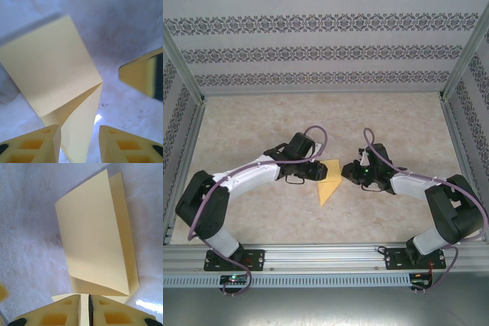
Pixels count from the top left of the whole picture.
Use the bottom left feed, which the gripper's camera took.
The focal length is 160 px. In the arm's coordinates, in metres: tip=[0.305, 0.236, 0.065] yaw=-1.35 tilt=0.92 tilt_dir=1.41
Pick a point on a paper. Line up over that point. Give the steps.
Paper: at (97, 234)
Going straight down, the gripper lands at: (131, 282)
Offset right in the image: about -0.031 m
Offset up in the image: about 0.037 m
Image right, in the arm's axes = (cos(yaw), sin(yaw)) = (cos(-1.35), sin(-1.35)) = (0.219, -0.976)
Image up, in the arm's axes = (-sin(yaw), cos(yaw)) = (0.976, 0.219)
Move = offset right * image right + offset up * image up = -0.031 * (0.219, -0.976) + 0.037 * (0.976, 0.219) = (0.029, 0.038) m
New position = tip + move = (0.305, 0.236) + (0.029, 0.038) = (0.334, 0.274) m
Length of the move = sqrt(0.029^2 + 0.038^2) = 0.048 m
Lined up before moving (within 0.02 m)? 0.048 >= 0.02, so no
